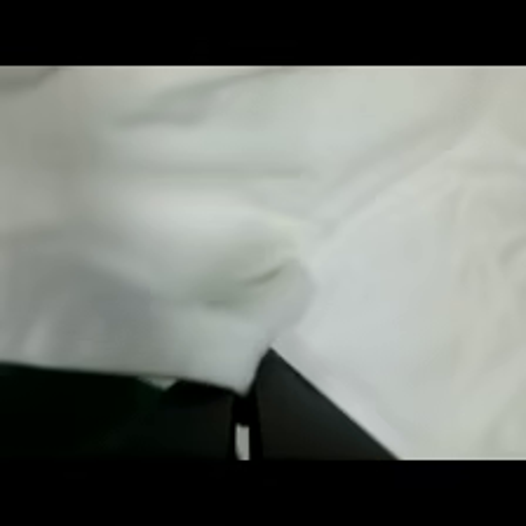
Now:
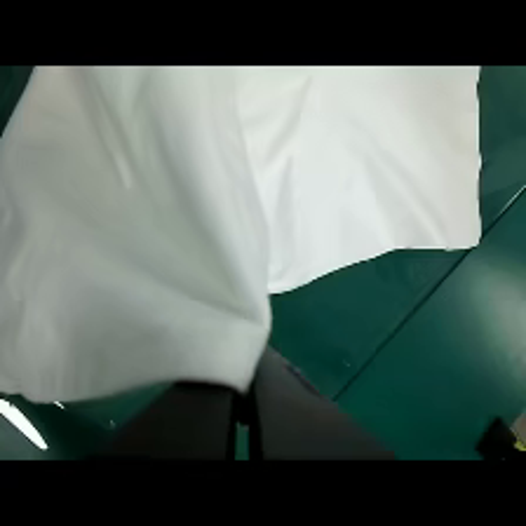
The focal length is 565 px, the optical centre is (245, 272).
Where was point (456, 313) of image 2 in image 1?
out of view
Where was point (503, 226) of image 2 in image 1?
out of view
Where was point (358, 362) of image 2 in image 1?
out of view
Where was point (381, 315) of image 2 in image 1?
out of view
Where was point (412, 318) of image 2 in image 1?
out of view
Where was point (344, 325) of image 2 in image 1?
out of view
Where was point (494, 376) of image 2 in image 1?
out of view
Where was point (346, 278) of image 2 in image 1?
out of view
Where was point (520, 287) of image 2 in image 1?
out of view
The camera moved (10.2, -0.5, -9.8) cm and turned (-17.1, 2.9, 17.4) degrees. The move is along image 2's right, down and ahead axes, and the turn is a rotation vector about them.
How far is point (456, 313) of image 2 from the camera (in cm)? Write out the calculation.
In image 1: out of view, so can't triangulate
Estimated depth ≈ 50.2 cm
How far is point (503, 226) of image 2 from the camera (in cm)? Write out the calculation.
In image 1: out of view, so can't triangulate
Estimated depth ≈ 52.0 cm
